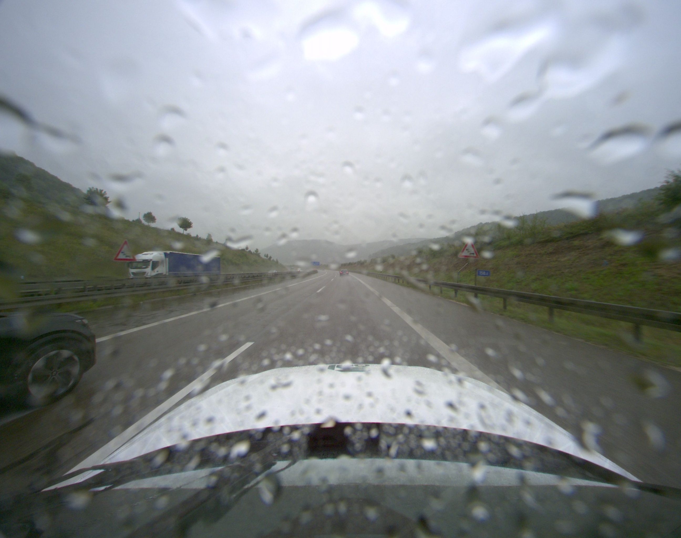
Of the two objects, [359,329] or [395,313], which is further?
[395,313]

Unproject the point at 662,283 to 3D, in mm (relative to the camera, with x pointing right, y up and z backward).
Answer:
(9741, -489, -7816)

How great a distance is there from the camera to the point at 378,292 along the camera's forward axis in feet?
53.6

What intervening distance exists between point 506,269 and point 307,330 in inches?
620

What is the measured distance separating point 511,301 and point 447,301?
2.49 meters

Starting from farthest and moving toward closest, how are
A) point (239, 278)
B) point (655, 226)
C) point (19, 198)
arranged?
point (19, 198) > point (239, 278) > point (655, 226)

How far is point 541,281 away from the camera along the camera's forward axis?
487 inches

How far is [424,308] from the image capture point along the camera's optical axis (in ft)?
31.8

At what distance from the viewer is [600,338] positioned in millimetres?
5242

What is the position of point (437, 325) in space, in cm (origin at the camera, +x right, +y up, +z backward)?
(241, -150, -671)

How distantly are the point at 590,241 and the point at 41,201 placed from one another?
82012 mm

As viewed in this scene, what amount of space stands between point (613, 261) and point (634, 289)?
2.77 m

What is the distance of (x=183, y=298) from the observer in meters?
16.1

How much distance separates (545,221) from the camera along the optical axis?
741 inches

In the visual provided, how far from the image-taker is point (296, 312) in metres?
9.18

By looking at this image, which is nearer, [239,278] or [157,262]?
[157,262]

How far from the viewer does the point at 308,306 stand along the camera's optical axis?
34.7ft

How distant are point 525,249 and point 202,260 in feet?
134

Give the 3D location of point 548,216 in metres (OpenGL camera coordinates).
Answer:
(14.93, 3.71, -18.75)

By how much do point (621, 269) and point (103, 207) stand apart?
22009 mm

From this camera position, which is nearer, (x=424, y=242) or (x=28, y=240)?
(x=424, y=242)

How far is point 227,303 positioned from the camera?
12.0 m

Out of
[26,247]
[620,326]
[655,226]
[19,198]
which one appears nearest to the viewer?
[620,326]
